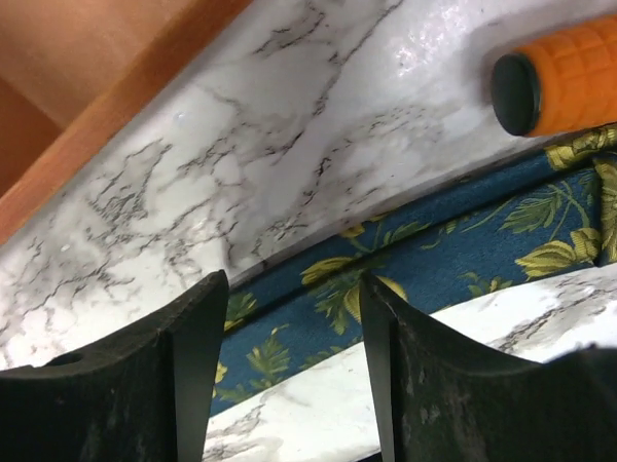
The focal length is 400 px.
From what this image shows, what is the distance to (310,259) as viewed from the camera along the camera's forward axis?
5.86 inches

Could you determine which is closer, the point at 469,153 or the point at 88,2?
the point at 88,2

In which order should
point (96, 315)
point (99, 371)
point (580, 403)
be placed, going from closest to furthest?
1. point (580, 403)
2. point (99, 371)
3. point (96, 315)

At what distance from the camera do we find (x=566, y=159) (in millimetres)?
127

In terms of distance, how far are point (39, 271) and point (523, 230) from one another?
0.593ft

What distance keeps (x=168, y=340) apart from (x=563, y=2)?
132 mm

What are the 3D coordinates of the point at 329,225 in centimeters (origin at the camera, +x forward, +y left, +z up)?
(14.6, -0.8, 0.2)

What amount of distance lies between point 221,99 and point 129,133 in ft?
0.105

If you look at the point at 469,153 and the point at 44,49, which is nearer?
the point at 44,49

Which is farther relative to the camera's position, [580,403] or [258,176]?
[258,176]

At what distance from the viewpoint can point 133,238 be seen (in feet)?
0.487

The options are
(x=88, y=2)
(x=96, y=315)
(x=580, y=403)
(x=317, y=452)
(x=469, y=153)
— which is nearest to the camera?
(x=580, y=403)

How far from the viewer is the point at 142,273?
0.158 meters

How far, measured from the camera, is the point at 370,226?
143mm

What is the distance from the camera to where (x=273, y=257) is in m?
0.154

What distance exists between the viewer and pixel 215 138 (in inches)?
4.99

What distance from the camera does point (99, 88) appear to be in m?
0.116

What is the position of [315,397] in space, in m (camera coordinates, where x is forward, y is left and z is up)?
(0.207, -0.003, -0.086)

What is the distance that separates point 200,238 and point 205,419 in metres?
0.062

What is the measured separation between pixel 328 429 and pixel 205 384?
132 millimetres

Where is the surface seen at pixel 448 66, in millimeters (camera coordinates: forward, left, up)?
(115, -40, 48)

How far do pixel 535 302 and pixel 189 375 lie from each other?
144 mm

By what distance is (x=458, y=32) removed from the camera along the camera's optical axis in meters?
0.110
